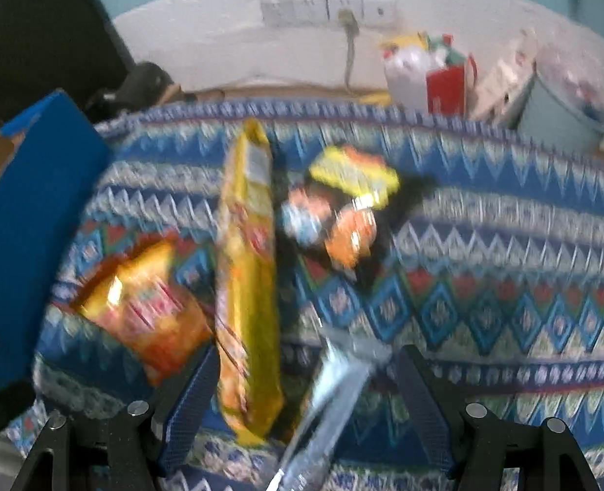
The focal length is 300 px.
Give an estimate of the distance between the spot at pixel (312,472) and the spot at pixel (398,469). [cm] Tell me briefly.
Looks like 5.5 cm.
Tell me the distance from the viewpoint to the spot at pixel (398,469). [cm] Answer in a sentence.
I'd estimate 14.1 cm.
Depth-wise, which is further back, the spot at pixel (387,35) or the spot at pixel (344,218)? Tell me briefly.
Probably the spot at pixel (387,35).
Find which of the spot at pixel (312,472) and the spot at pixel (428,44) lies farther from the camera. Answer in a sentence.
I'd go with the spot at pixel (428,44).
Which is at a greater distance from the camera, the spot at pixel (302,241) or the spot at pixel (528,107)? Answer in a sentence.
It's the spot at pixel (528,107).
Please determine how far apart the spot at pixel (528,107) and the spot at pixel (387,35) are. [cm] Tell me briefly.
Roughly 39.0 cm.
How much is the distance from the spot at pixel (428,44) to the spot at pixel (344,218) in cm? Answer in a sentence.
That's roughly 60.2 cm.
